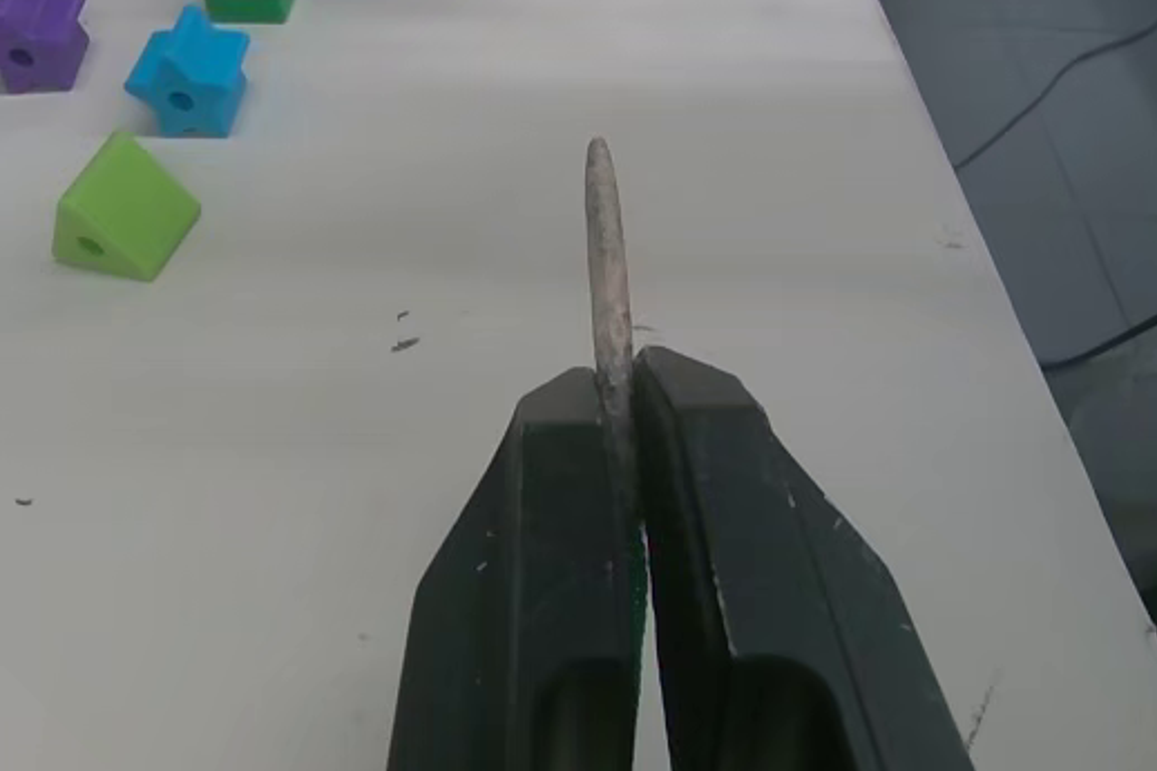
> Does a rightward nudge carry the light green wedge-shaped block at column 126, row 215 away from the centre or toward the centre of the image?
toward the centre
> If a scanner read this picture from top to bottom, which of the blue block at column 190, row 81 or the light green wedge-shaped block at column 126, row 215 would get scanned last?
the light green wedge-shaped block
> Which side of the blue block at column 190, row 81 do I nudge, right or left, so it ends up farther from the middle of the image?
right
